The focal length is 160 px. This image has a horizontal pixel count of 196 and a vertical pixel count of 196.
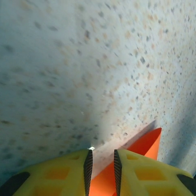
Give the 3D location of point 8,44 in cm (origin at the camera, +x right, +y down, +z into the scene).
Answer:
(-2.8, -1.7, 4.9)

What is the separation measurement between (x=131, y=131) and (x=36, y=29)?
3.67 inches

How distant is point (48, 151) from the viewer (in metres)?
0.074

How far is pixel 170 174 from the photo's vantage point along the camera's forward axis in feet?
0.202

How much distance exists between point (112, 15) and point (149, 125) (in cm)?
9.5

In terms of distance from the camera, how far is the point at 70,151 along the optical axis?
0.273 feet

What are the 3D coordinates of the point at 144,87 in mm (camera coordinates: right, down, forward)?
(32, -7, 109)

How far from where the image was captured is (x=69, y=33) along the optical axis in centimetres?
6.1

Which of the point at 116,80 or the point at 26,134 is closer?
the point at 26,134

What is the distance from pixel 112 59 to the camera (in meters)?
0.080

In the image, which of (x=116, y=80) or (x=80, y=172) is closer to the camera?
(x=80, y=172)

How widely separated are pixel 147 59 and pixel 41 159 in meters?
0.083

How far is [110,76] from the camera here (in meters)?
0.084

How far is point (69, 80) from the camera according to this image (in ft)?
0.223

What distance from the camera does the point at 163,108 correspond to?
143 mm

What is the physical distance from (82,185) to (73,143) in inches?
0.84

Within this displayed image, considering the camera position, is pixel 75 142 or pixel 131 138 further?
pixel 131 138

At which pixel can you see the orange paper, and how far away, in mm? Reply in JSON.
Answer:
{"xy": [149, 143], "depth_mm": 128}
